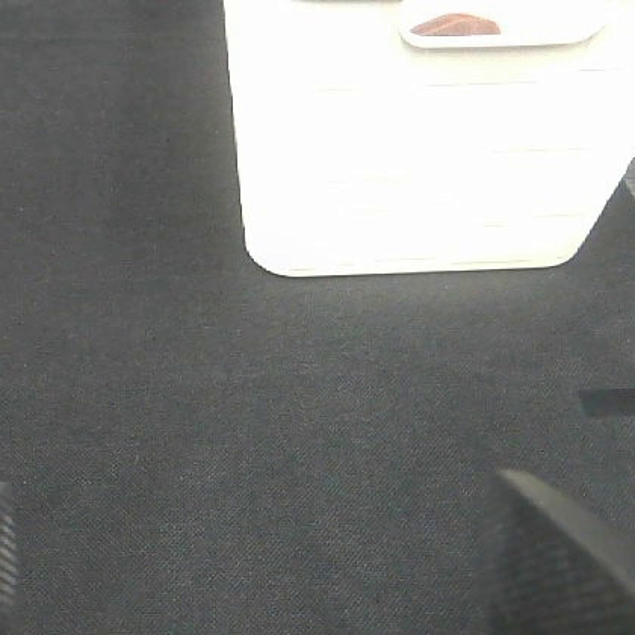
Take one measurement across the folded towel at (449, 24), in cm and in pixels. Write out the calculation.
True span: about 3.5 cm
Opposite edges: (418, 24), (496, 24)
Span in the image = 496 - 418 = 78 px
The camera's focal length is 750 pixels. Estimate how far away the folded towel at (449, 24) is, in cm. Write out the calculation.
Distance from the camera = focal length * true span / span in the image = 750 * 3.5 / 78 = 33.7 cm
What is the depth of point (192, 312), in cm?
46.8
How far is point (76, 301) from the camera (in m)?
0.471
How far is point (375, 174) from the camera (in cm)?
40.9
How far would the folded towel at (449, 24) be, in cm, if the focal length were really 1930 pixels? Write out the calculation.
Distance from the camera = focal length * true span / span in the image = 1930 * 3.5 / 78 = 86.6 cm
